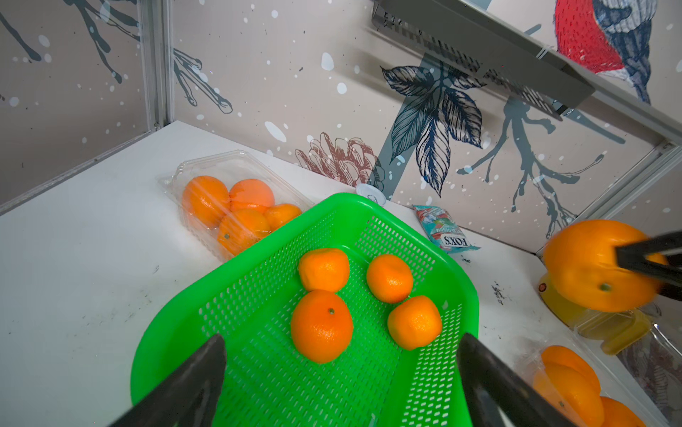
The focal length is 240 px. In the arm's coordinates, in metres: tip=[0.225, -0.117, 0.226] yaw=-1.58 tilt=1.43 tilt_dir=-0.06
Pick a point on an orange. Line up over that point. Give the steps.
Orange: at (320, 317)
Spot straight below the gripper: below the image
Error right in the image ≈ 0.039 m
Error up in the image ≈ 0.107 m
Image right, in the arm's axes = (cos(yaw), sin(yaw)) = (cos(-1.58), sin(-1.58)) = (-0.009, -1.000)
Image up, in the arm's axes = (-sin(yaw), cos(yaw)) = (1.000, -0.009)
Move = error right × image right + error up × image up = 0.039 × (-0.009, -1.000) + 0.107 × (1.000, -0.009) = (0.107, -0.040) m
New position = tip + move = (0.225, -0.117) + (0.107, -0.040) = (0.332, -0.157) m
Distance to move = √(0.107² + (-0.040)²) = 0.114 m
Lined up to begin with (within 0.02 m)? 0.114 ≥ 0.02, so no
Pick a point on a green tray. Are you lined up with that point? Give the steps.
Green tray: at (382, 386)
Spot straight below the gripper: below the image
Error right in the image ≈ 0.143 m
Error up in the image ≈ 0.076 m
Image right, in the arm's axes = (cos(yaw), sin(yaw)) = (cos(-1.58), sin(-1.58)) = (-0.009, -1.000)
Image up, in the arm's axes = (-sin(yaw), cos(yaw)) = (1.000, -0.009)
Move = error right × image right + error up × image up = 0.143 × (-0.009, -1.000) + 0.076 × (1.000, -0.009) = (0.075, -0.144) m
New position = tip + move = (0.225, -0.117) + (0.075, -0.144) = (0.300, -0.261) m
Distance to move = √(0.075² + (-0.144)²) = 0.162 m
Lined up (within 0.02 m)? 0.162 ≥ 0.02, so no
